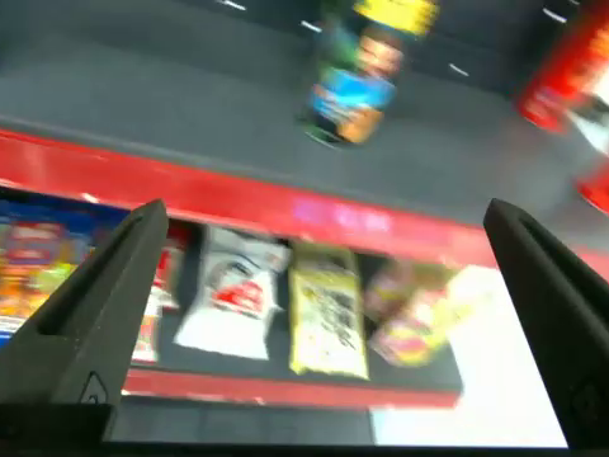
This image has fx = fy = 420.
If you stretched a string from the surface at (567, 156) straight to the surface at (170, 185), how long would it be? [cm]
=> Approx. 50.7 centimetres.
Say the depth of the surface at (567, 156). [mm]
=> Approx. 549 millimetres.
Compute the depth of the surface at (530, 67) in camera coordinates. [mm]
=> Approx. 604 millimetres.
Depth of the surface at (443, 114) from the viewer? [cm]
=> Approx. 51.4 centimetres.
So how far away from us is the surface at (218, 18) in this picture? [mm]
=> Approx. 498 millimetres.
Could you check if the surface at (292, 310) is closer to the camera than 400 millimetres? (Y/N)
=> N.
